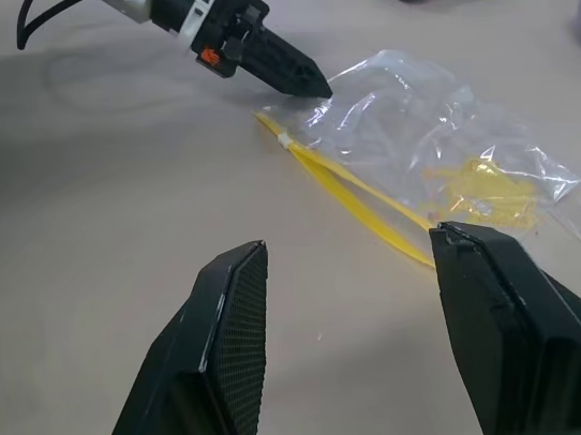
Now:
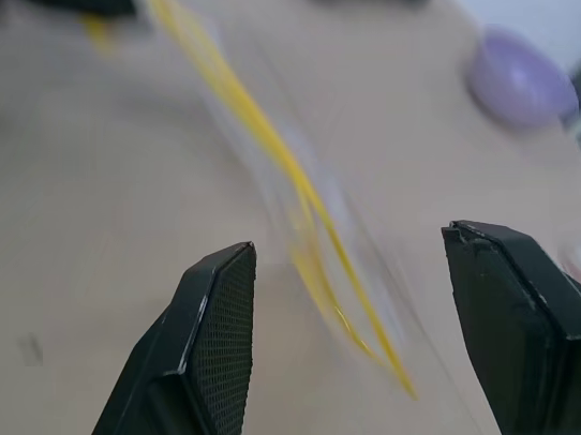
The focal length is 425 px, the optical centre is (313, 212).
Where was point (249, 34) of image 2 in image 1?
[363, 40]
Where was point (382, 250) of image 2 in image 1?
[529, 182]
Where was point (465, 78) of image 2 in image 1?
[577, 33]
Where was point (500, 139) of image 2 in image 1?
out of view
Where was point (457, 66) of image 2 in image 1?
[565, 25]
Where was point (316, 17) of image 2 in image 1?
[416, 17]
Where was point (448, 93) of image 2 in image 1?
[562, 49]
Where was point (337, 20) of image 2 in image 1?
[435, 15]
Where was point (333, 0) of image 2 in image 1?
[428, 1]
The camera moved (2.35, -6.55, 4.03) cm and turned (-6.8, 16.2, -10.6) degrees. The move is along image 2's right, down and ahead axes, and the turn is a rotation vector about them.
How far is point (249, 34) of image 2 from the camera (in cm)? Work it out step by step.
In image 1: (363, 40)
Lens distortion: small
With the camera's turn undone = (363, 40) rotated by (6.8, -16.2, 10.6) degrees = (280, -19)
Parallax in y = -19 - 34 = -53 px
Pixels from centre = -19 - 212 = -231 px
Depth = (focal length * move down - pixels from centre * move ahead) / parallax = (425 * (-6.55) - (-231) * 4.03) / (-53) = (-2783.75 - (-930.93)) / (-53) = -1852.82 / (-53) = 35.0 cm
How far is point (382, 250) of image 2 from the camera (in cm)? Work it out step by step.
In image 1: (529, 182)
Lens distortion: small
With the camera's turn undone = (529, 182) rotated by (6.8, -16.2, 10.6) degrees = (401, 162)
Parallax in y = 162 - 250 = -88 px
Pixels from centre = 162 - 212 = -50 px
Depth = (focal length * move down - pixels from centre * move ahead) / parallax = (425 * (-6.55) - (-50) * 4.03) / (-88) = (-2783.75 - (-201.5)) / (-88) = -2582.25 / (-88) = 29.3 cm
